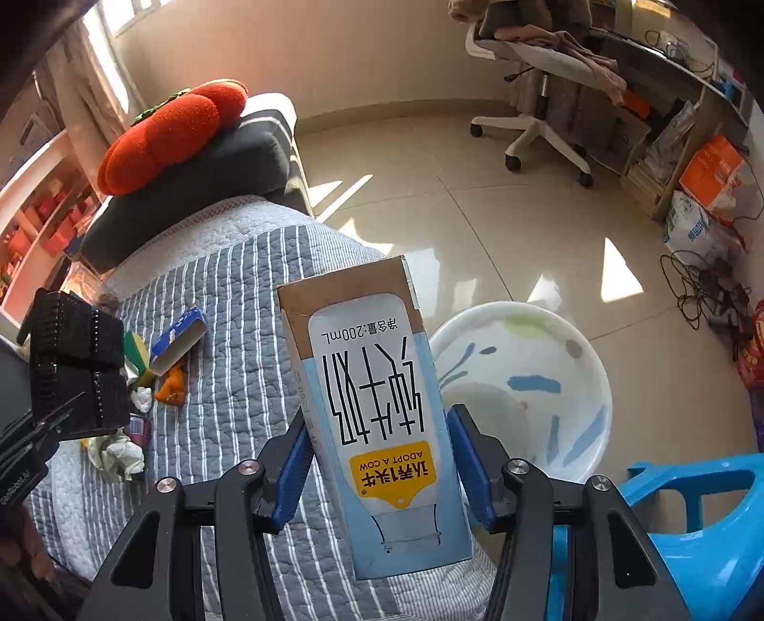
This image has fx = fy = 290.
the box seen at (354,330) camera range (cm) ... 9.5
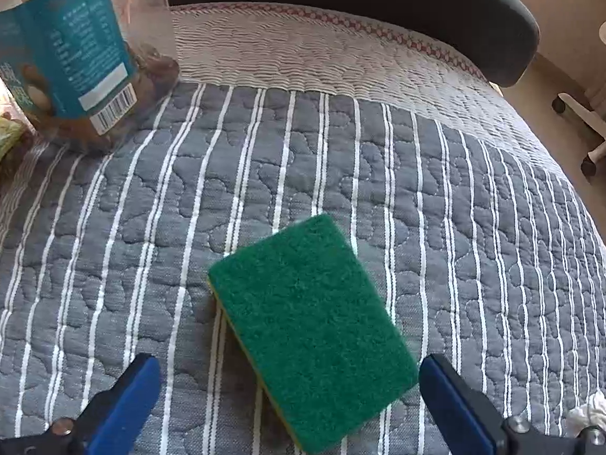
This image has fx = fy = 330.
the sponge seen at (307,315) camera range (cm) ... 12.6
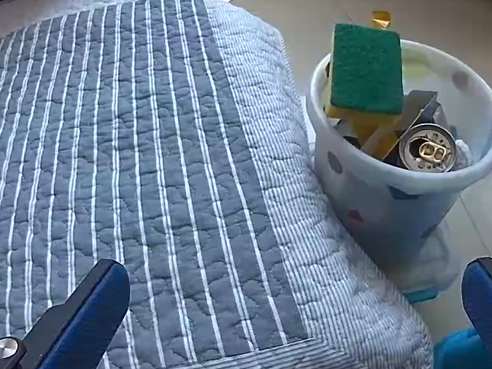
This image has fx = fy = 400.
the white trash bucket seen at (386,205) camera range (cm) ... 34.1
